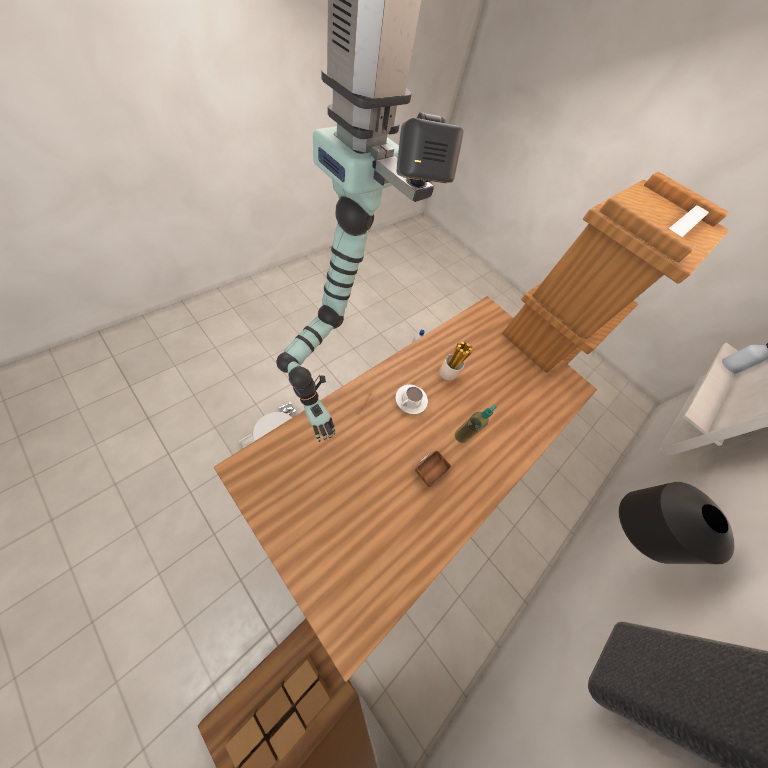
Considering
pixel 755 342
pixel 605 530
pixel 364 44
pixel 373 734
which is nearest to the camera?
pixel 364 44

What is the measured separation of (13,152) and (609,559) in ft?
11.852

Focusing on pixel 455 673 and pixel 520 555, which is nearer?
pixel 455 673

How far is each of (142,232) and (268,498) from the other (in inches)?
78.49

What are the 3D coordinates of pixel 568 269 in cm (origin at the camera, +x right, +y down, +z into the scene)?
(87.9, -54.5, 144.7)

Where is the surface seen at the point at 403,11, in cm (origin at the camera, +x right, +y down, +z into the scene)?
(3.5, -66.2, 54.0)

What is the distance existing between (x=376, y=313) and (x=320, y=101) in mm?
1545

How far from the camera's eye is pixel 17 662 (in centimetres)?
139.1

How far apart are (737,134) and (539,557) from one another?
9.399 ft

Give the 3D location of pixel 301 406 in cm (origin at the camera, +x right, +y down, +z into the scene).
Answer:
(-61.1, 16.7, 225.0)

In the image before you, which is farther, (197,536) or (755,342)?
(755,342)

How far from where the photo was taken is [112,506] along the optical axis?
1.745 meters

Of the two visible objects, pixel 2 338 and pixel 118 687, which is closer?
pixel 118 687

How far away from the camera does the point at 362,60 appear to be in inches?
22.55

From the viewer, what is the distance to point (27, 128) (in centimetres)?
140.2

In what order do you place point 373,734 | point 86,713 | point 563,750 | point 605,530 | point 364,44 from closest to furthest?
1. point 364,44
2. point 563,750
3. point 373,734
4. point 86,713
5. point 605,530

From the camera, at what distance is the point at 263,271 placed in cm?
285.3

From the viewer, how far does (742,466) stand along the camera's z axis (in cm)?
150.1

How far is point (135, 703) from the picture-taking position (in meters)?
1.391

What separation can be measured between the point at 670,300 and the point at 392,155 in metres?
2.850

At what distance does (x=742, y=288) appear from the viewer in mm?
2115

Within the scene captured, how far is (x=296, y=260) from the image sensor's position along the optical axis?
3.002m

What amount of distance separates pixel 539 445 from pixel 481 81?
10.344 feet
